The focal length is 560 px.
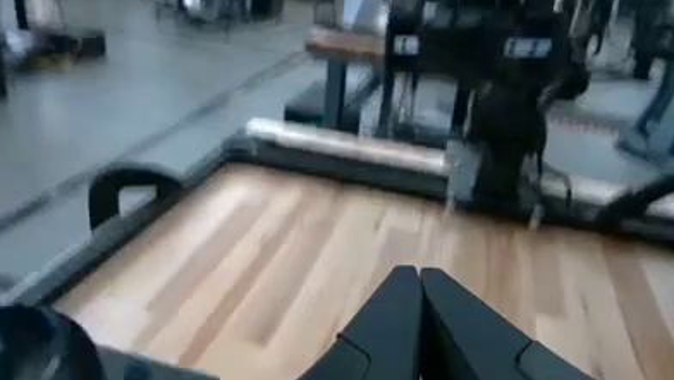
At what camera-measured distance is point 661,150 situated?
2.086 metres

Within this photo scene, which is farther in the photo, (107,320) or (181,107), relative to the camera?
(181,107)

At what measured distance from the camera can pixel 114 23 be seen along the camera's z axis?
5310 mm

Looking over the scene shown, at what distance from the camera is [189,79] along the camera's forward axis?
4.201 metres

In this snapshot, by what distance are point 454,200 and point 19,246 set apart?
188.0 cm

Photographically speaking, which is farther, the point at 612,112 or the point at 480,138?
the point at 612,112

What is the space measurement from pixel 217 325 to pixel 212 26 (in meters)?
5.484

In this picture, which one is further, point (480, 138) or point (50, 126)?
point (50, 126)

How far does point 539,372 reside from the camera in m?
0.064

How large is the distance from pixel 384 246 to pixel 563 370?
55.6cm

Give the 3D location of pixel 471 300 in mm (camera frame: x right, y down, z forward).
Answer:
(22, 18, 88)

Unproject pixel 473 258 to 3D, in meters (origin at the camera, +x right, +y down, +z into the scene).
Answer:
(0.153, 0.077, 0.611)

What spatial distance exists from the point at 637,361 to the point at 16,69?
4433mm

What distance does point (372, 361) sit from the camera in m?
0.067

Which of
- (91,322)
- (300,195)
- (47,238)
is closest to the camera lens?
(91,322)

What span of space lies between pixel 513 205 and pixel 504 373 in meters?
0.670

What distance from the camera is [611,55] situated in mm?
1818

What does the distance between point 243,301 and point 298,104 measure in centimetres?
188.7

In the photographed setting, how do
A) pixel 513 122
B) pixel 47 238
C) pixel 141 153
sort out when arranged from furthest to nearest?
pixel 141 153 → pixel 47 238 → pixel 513 122

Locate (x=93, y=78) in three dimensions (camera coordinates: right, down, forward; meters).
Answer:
(-1.687, -0.778, 4.014)

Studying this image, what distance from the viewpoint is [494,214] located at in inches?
27.84

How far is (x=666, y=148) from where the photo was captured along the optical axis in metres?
2.065

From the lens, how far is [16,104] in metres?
3.428
